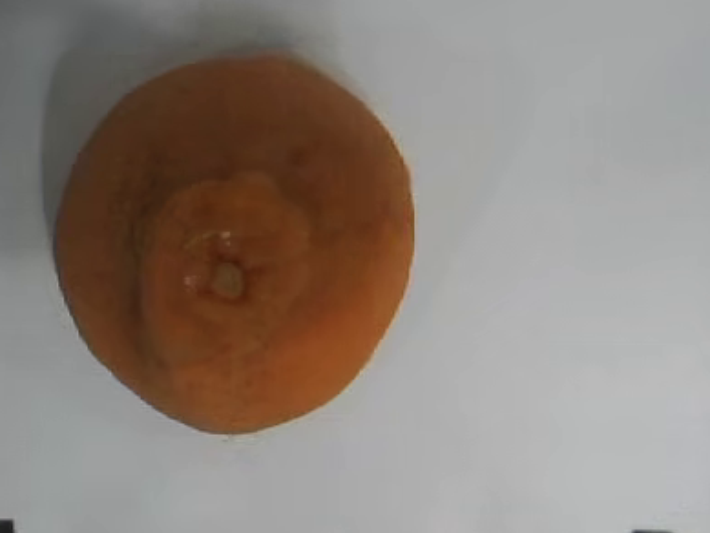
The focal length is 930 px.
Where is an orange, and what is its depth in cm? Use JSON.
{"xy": [236, 221], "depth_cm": 18.0}
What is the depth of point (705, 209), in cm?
24.1
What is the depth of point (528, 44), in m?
0.235
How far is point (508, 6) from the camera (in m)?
0.233
